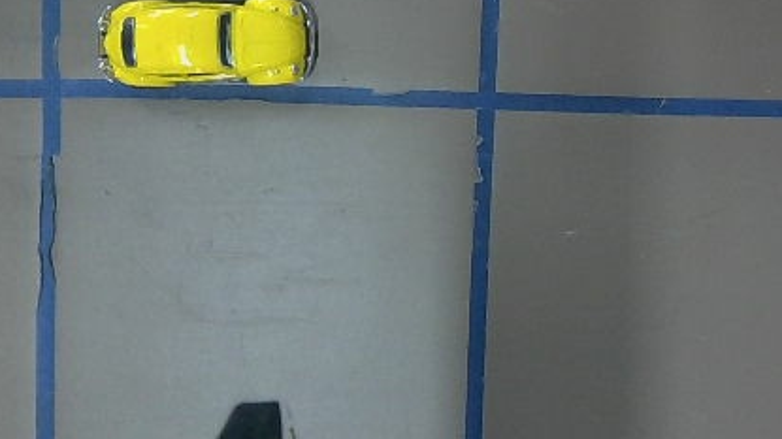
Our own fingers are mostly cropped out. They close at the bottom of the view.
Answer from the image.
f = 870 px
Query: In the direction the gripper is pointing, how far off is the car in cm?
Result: 30.6
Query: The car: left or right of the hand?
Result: left
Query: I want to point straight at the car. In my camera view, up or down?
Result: up
